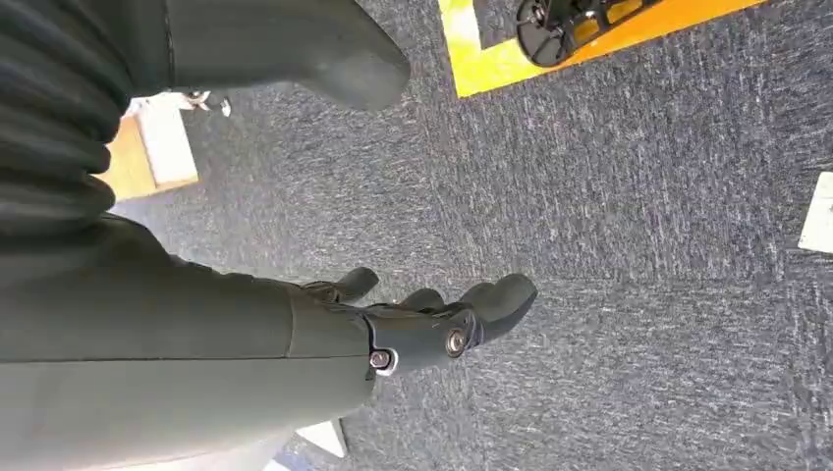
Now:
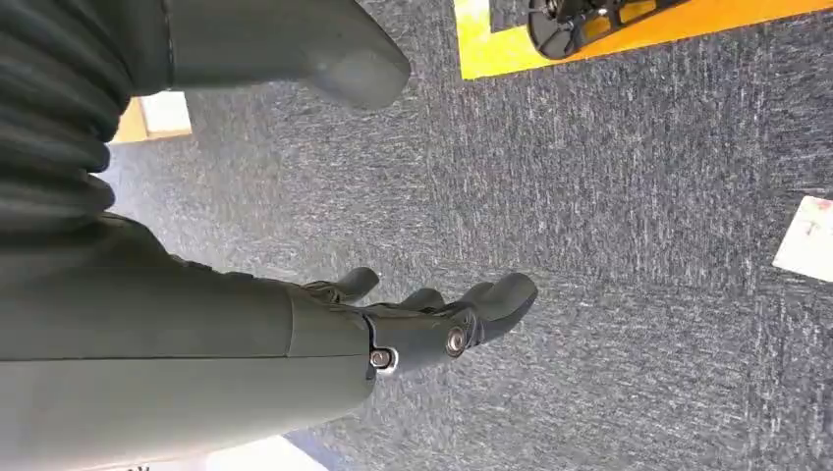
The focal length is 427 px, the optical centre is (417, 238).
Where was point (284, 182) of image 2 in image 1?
[292, 218]
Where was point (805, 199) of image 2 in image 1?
[822, 176]
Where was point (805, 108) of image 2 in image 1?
[807, 84]
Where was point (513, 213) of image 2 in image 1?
[522, 224]
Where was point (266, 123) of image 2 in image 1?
[270, 162]
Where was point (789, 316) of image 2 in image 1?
[825, 299]
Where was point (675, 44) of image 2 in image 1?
[665, 38]
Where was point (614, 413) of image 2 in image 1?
[652, 422]
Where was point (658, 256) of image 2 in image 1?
[677, 251]
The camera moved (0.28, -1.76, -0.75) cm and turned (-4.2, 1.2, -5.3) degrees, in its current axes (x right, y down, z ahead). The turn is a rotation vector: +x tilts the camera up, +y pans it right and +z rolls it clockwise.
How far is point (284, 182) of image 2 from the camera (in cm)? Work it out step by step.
Match in image 1: (292, 218)
Lens distortion: small
With the camera's turn undone = (292, 218) rotated by (4.2, -1.2, 5.3) degrees = (285, 174)
Shift in y = 174 - 182 = -8 px, too small to triangulate
Depth: about 111.8 cm
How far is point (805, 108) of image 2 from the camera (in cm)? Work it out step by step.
Match in image 1: (807, 84)
Lens distortion: small
With the camera's turn undone = (807, 84) rotated by (4.2, -1.2, 5.3) degrees = (815, 88)
Shift in y = 88 - 108 = -20 px
Pixels from centre = 88 - 238 = -150 px
Depth = (focal length * move down - pixels from centre * move ahead) / shift = (427 * (-1.76) - (-150) * (-0.75)) / (-20) = (-751.52 - 112.5) / (-20) = -864.02 / (-20) = 43.2 cm
